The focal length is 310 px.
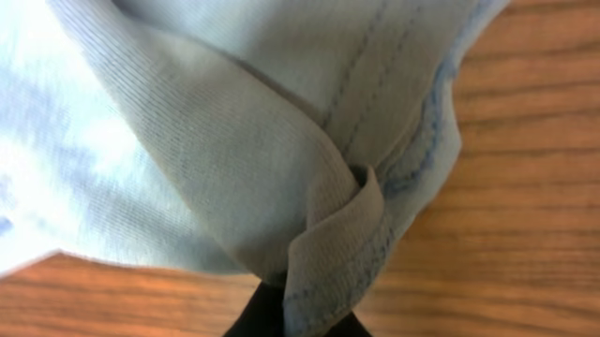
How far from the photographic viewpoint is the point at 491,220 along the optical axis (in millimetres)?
99

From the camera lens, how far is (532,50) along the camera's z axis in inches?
3.31

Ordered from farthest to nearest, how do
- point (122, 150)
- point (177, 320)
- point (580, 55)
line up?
point (177, 320), point (122, 150), point (580, 55)

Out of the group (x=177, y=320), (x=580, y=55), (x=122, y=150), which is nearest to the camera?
(x=580, y=55)

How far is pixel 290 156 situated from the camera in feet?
0.312

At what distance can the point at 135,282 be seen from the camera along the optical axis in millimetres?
122

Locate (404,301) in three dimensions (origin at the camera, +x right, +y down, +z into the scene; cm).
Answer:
(3.9, 4.9, 11.1)

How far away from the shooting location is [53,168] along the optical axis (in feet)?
0.355

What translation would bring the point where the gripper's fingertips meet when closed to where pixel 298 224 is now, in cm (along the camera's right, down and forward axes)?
(0.1, -1.6, 0.4)

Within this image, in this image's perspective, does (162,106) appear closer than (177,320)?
Yes

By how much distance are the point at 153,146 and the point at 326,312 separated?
0.074m

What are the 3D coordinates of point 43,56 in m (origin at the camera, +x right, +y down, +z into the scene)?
(-0.083, -0.036, 0.099)

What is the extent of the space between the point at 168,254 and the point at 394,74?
99 millimetres

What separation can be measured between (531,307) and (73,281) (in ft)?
0.578

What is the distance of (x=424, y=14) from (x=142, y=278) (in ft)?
0.445

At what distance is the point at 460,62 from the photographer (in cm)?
8.7

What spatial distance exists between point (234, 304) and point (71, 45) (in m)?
0.107

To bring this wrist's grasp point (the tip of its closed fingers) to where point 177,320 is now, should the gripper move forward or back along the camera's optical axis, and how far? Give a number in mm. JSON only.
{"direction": "forward", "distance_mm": 30}

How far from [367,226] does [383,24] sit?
58 mm

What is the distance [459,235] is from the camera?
101 mm

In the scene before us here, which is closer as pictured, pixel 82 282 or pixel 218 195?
pixel 218 195

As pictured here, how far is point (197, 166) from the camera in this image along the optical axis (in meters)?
0.099

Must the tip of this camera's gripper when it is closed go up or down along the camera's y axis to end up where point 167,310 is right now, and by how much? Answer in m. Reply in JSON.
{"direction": "down", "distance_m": 0.024}

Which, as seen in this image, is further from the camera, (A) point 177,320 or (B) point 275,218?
(A) point 177,320

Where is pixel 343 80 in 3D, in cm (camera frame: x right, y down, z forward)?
(1.4, -2.6, 9.2)

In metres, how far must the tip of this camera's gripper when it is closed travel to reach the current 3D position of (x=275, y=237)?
0.015

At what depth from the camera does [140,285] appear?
0.122 metres
